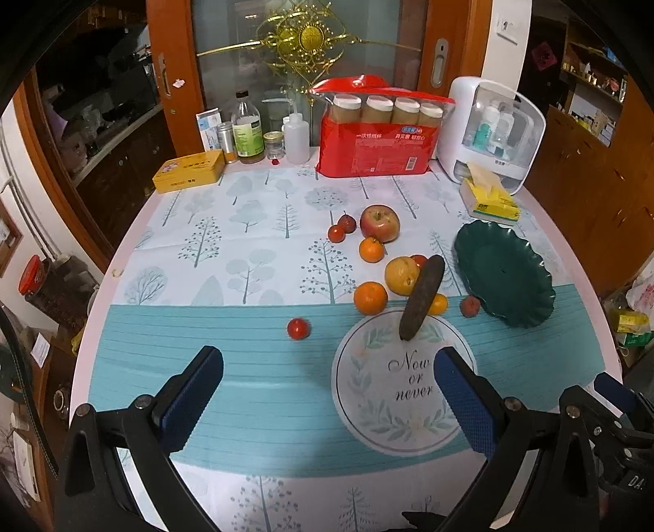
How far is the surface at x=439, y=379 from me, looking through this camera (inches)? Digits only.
4.0
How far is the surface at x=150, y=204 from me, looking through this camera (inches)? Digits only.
19.9
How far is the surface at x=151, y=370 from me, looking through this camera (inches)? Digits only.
11.0
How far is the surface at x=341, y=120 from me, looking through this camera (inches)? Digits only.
16.5
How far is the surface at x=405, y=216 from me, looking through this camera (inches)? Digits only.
18.7
